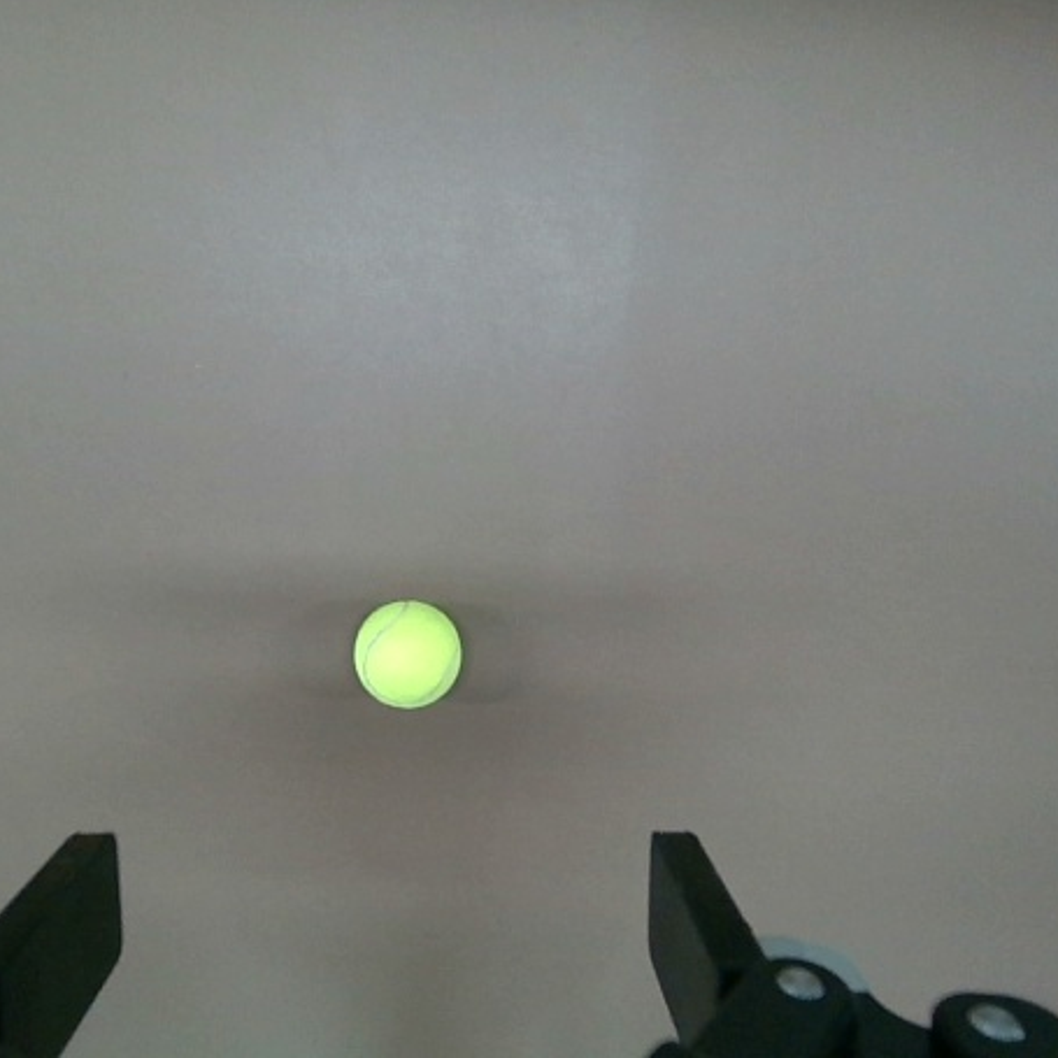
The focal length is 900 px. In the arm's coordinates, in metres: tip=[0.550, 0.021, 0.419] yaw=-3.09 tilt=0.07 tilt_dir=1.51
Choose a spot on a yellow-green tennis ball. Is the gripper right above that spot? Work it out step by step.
Yellow-green tennis ball: at (408, 649)
Spot straight below the gripper: (433, 507)
Offset right in the image ≈ -0.016 m
Offset up in the image ≈ -0.078 m
Image right, in the arm's axes = (cos(yaw), sin(yaw)) = (cos(-3.09), sin(-3.09)) = (-0.999, -0.052)
Image up, in the arm's axes = (-sin(yaw), cos(yaw)) = (0.052, -0.999)
Move = offset right · image right + offset up · image up = -0.016 · (-0.999, -0.052) + (-0.078) · (0.052, -0.999) = (0.012, 0.079) m
Target = tip + move = (0.550, 0.021) + (0.012, 0.079) = (0.562, 0.100) m
Distance to move = √(0.012² + 0.079²) = 0.080 m
Lined up (within 0.02 m)? 0.080 ≥ 0.02, so no
